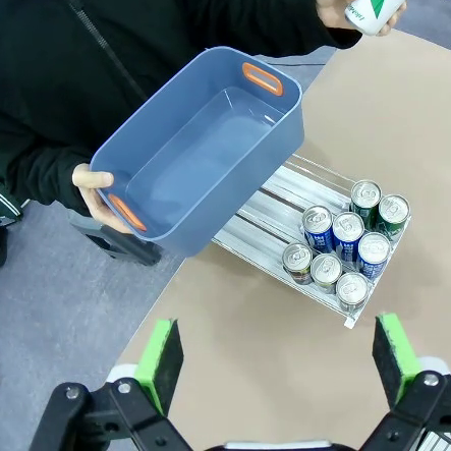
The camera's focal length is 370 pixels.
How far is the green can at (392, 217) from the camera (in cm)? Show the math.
Real size ≈ 5.1 cm
Edges: (377, 215), (408, 219)
Size in pixels = √((408 - 377)² + (219 - 215)²) = 31 px
Depth = focal length · real size / size in pixels = 370 · 5.1 / 31 = 60.9 cm
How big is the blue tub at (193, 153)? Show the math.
Real size ≈ 29.2 cm
Edges: (126, 222), (278, 71)
Size in pixels = √((278 - 126)² + (222 - 71)²) = 214 px
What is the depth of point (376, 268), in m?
0.585
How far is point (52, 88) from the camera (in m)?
0.515
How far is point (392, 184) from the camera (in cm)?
74.7
